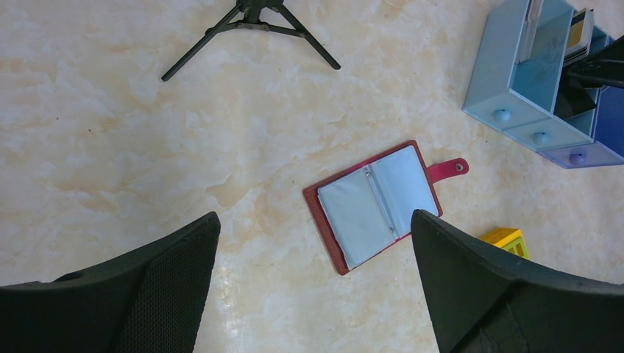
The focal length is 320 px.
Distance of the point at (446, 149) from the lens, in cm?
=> approximately 41.9 centimeters
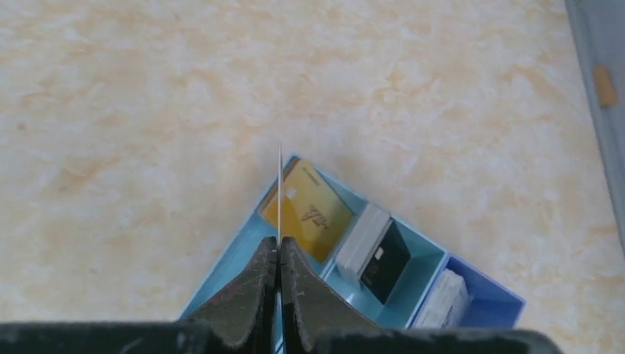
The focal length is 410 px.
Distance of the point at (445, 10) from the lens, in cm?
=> approximately 47.3 centimeters
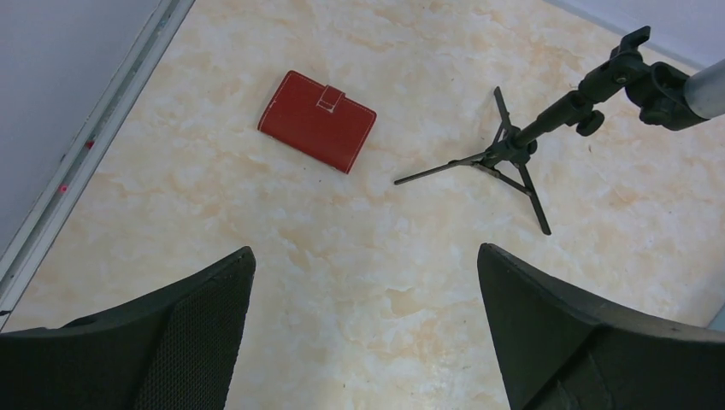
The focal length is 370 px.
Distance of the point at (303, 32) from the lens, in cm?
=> approximately 43.0 centimeters
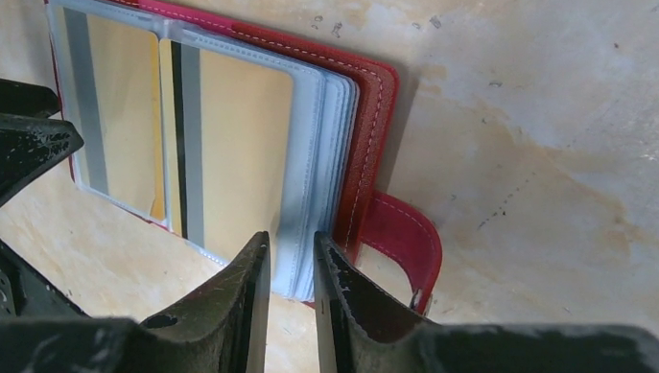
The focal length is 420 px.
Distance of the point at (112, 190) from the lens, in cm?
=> approximately 19.1 centimeters
